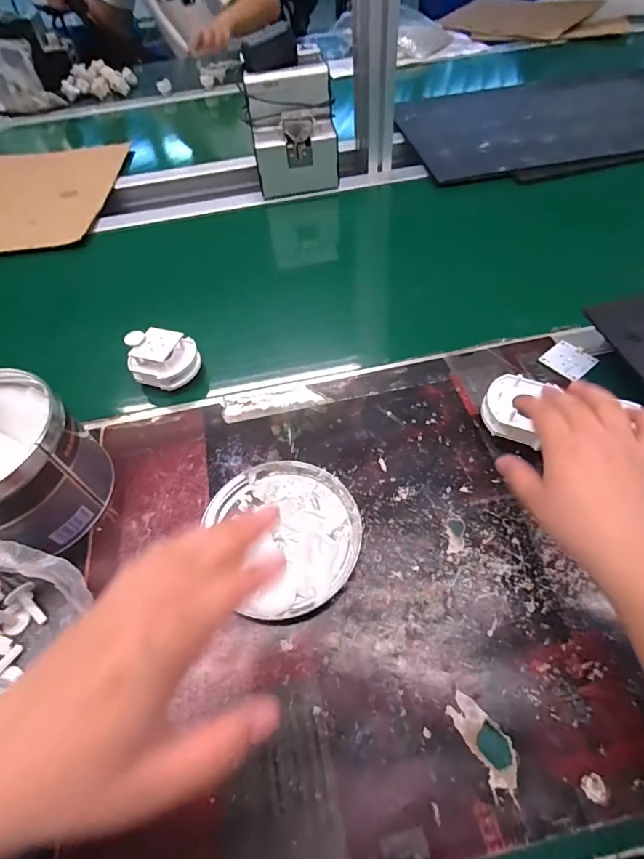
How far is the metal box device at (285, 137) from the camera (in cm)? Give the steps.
Opposite edges: (300, 57), (322, 191)
True size ≈ 20.8 cm
Apparent size = √((322 - 300)² + (191 - 57)²) = 136 px
Focal length ≈ 440 px
Depth = focal length · true size / apparent size = 440 · 20.8 / 136 = 67.3 cm
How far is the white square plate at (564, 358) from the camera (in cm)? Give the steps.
Opposite edges: (549, 348), (588, 372)
True size ≈ 4.7 cm
Apparent size = √((588 - 549)² + (372 - 348)²) = 46 px
Depth = focal length · true size / apparent size = 440 · 4.7 / 46 = 45.0 cm
